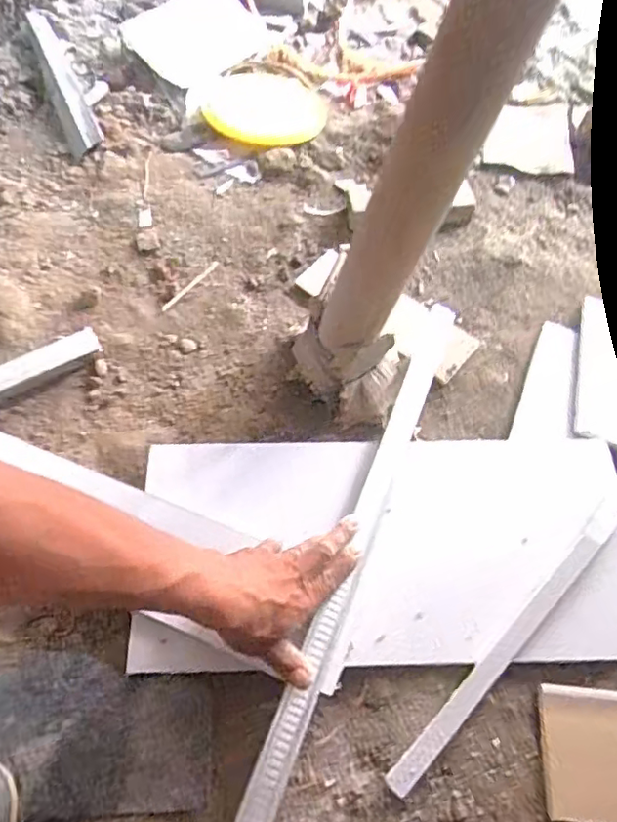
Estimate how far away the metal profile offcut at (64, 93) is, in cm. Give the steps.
Endpoints: (32, 9), (89, 152)
Physical size: about 24.0 cm
Apparent size = sqrt((89 - 32)^2 + (152 - 9)^2) = 154 px
Focal length: about 600 px
Depth = focal length * physical size / apparent size = 600 * 24.0 / 154 = 93.5 cm
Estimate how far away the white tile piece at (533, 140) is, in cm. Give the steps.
Endpoints: (481, 151), (572, 151)
Physical size: about 14.7 cm
Apparent size = 572 - 481 = 91 px
Depth = focal length * physical size / apparent size = 600 * 14.7 / 91 = 96.9 cm
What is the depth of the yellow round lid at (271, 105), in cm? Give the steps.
Endpoints: (202, 100), (326, 120)
Physical size: about 20.3 cm
Apparent size = sqrt((326 - 202)^2 + (120 - 100)^2) = 126 px
Depth = focal length * physical size / apparent size = 600 * 20.3 / 126 = 96.7 cm
